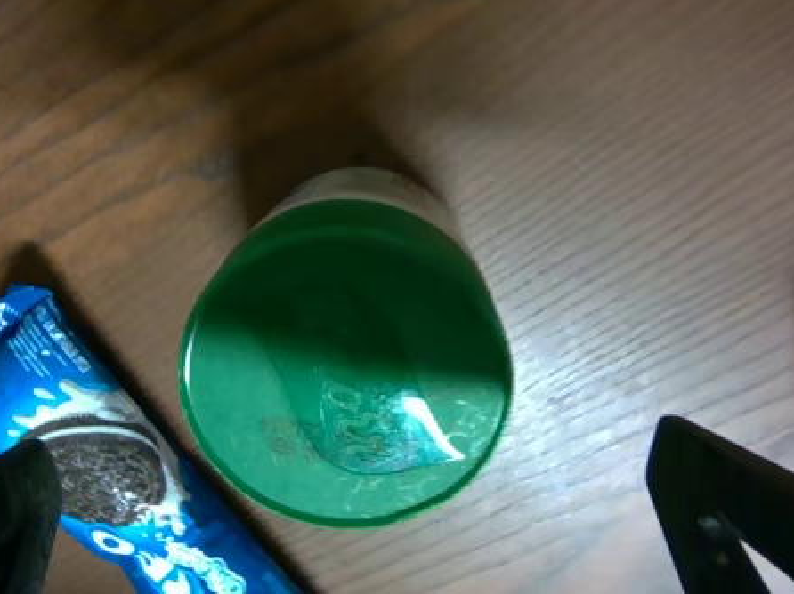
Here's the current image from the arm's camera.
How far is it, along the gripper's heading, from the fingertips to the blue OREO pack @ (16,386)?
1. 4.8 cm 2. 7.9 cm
2
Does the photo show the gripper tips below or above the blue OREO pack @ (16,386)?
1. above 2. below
2
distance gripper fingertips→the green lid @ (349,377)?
2.1 cm.
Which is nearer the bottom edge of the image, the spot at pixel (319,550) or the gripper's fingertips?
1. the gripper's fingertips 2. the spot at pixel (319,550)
2
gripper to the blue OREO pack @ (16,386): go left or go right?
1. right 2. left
2
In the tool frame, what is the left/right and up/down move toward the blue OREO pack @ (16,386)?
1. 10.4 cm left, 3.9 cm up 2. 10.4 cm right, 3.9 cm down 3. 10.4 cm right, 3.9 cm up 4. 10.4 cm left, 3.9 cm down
4
